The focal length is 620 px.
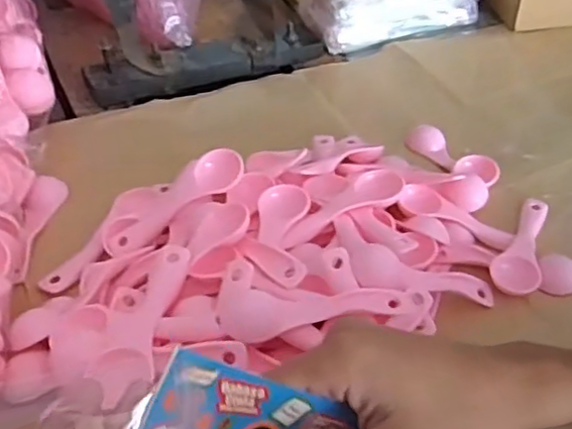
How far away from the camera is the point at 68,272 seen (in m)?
0.468

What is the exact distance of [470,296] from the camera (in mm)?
425

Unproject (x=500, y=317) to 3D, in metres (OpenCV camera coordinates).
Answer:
(0.153, 0.073, 0.424)

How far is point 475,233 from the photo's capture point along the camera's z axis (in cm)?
46.7

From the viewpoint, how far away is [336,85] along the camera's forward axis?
25.48 inches

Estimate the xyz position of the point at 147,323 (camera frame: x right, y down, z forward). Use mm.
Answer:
(-80, 65, 376)

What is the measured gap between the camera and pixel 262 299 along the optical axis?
37.3 cm

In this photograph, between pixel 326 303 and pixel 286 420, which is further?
pixel 326 303

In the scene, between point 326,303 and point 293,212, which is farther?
point 293,212

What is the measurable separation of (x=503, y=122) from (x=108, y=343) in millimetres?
427

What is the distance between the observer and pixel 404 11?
2.305 ft

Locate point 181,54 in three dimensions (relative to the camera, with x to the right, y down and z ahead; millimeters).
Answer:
(-102, -159, 666)

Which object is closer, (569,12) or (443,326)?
(443,326)

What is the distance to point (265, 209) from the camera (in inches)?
17.66

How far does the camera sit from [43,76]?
57.3cm

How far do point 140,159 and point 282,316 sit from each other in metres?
0.325

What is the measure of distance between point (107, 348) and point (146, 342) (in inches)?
0.84

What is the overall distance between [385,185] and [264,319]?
14.3 centimetres

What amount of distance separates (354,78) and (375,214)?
0.246 meters

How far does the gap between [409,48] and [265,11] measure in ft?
0.521

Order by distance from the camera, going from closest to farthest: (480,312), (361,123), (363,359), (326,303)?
(363,359), (326,303), (480,312), (361,123)

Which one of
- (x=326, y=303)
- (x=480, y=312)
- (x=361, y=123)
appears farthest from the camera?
(x=361, y=123)

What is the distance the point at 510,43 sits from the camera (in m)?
0.713
